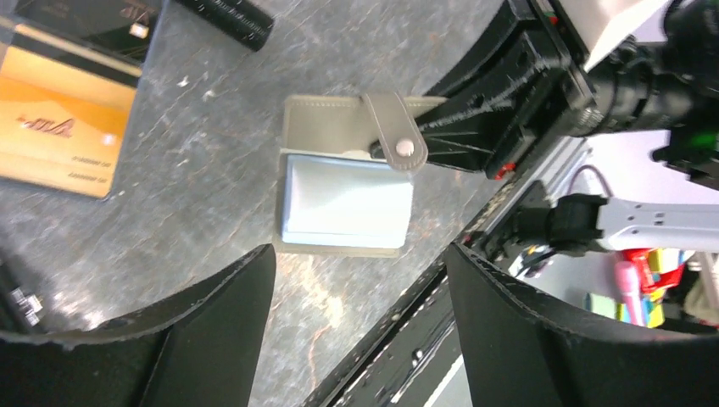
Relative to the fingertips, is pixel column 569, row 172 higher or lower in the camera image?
In the camera image, pixel column 569, row 172 appears higher than the fingertips.

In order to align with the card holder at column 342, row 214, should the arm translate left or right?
Left for the card holder at column 342, row 214.

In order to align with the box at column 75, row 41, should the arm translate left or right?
Left for the box at column 75, row 41.

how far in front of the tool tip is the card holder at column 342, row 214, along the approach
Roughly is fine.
Around 8 cm forward.

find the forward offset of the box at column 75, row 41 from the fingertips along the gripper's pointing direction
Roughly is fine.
Around 21 cm to go.

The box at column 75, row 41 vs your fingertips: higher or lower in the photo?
In the photo, the box at column 75, row 41 appears higher than the fingertips.

